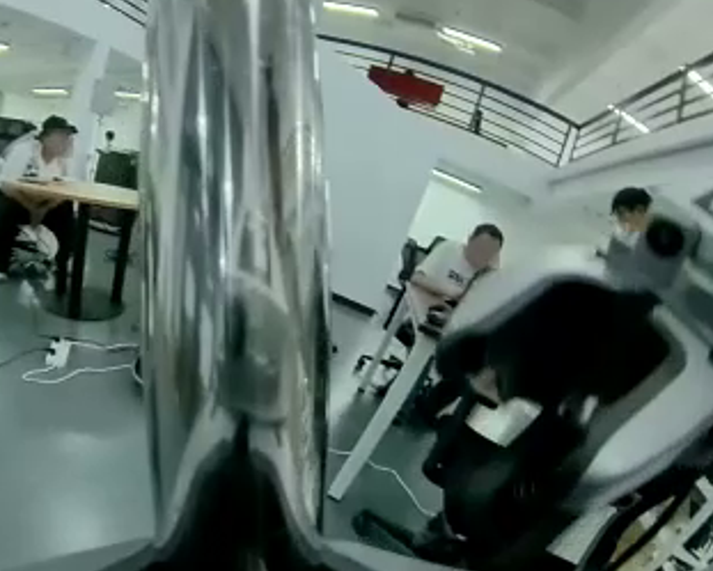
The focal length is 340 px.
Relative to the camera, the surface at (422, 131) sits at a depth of 4.1 metres.
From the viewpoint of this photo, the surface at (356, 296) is 4.4 metres away.
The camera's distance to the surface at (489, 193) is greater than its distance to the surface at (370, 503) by 4.9 metres.
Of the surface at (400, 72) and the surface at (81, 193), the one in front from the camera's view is the surface at (81, 193).
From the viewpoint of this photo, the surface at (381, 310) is 4.8 metres away.
